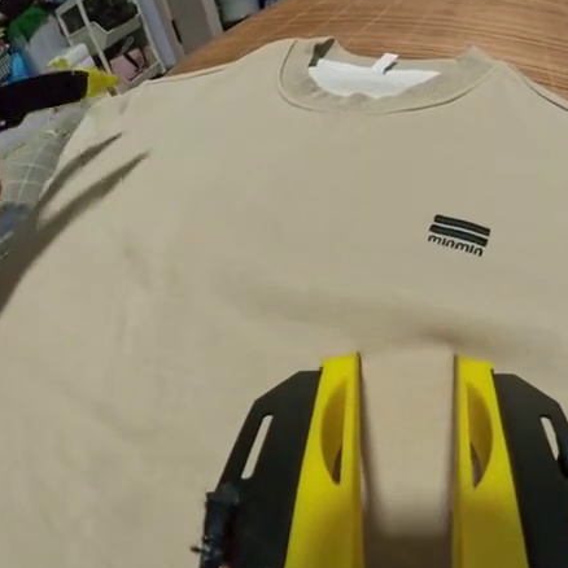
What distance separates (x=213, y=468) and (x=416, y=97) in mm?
330

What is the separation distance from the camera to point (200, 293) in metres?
0.239

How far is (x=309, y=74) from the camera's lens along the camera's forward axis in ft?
1.245

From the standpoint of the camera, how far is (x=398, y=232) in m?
0.217

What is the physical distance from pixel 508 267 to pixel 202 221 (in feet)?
0.699

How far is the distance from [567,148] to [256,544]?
322 mm

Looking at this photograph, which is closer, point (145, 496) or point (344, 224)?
point (145, 496)

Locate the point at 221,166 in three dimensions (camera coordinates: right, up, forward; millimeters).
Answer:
(-57, 99, 318)

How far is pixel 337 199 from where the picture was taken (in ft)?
0.823

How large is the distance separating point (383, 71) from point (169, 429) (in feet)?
1.228

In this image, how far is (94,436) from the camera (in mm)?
207

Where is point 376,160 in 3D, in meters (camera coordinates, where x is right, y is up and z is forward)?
(0.063, 0.094, 0.265)

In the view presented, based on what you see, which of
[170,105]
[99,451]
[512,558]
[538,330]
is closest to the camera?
[512,558]

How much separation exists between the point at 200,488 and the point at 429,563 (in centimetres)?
11.7

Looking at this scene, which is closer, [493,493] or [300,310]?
[493,493]

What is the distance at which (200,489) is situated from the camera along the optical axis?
0.547 feet

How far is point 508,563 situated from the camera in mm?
43

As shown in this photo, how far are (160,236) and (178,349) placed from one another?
0.347 ft

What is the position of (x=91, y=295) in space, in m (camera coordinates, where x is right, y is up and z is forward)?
(-0.152, -0.001, 0.281)

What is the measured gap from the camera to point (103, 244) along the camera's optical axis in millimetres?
312

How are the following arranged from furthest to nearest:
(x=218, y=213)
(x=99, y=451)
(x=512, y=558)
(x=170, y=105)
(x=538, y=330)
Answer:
(x=170, y=105)
(x=218, y=213)
(x=99, y=451)
(x=538, y=330)
(x=512, y=558)

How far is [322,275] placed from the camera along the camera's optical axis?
215 millimetres
